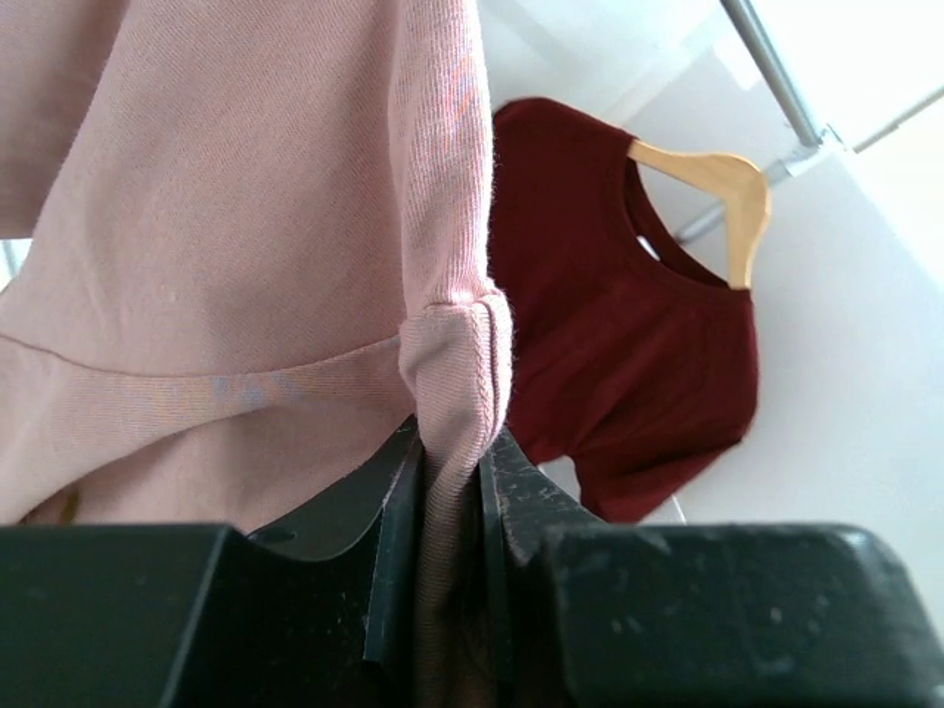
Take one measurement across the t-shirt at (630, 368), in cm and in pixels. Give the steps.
Actual size ≈ 44.7 cm
Opposite edges: (602, 123), (647, 512)
Size in pixels = √((647 − 602)² + (512 − 123)²) = 392 px
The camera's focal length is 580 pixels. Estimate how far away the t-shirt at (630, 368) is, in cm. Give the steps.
Distance = focal length × actual size ÷ size in pixels = 580 × 44.7 ÷ 392 = 66.1 cm
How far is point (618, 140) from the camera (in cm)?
60.6
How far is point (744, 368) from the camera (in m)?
0.609
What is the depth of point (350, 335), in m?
0.156
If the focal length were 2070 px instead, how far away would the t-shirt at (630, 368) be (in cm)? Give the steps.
Distance = focal length × actual size ÷ size in pixels = 2070 × 44.7 ÷ 392 = 236.0 cm
